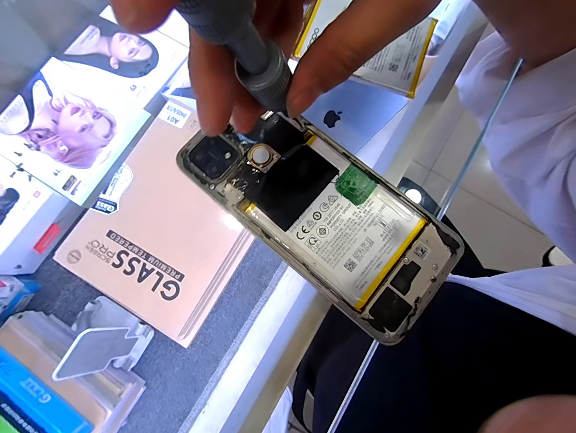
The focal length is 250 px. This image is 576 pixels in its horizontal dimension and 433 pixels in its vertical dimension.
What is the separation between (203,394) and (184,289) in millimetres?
173

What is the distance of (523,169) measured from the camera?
0.25m

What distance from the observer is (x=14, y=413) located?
291mm

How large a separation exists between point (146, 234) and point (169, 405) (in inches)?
10.07

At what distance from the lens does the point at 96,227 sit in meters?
0.35

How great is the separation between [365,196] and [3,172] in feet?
1.68

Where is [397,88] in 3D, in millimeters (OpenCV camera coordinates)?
(71, -83, 165)

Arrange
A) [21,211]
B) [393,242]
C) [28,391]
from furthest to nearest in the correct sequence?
[21,211], [28,391], [393,242]

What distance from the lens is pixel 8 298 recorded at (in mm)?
362

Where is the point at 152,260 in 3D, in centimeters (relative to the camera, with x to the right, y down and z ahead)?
(-18.2, 5.8, 34.2)

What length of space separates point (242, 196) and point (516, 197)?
0.964 ft

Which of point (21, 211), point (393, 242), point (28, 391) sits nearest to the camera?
point (393, 242)

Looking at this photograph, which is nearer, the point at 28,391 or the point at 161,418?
the point at 28,391

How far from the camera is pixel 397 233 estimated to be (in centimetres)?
14.3

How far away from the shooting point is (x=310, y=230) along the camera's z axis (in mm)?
143

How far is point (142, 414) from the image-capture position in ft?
1.21

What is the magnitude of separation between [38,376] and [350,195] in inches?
18.07

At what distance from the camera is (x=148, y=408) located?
37.2 cm

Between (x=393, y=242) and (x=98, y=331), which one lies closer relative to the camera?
(x=393, y=242)

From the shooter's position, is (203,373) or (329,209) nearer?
(329,209)

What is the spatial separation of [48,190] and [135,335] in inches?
9.79

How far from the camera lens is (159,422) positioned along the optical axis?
1.215 feet

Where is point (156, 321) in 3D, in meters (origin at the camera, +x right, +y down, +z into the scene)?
(-0.174, 0.139, 0.336)
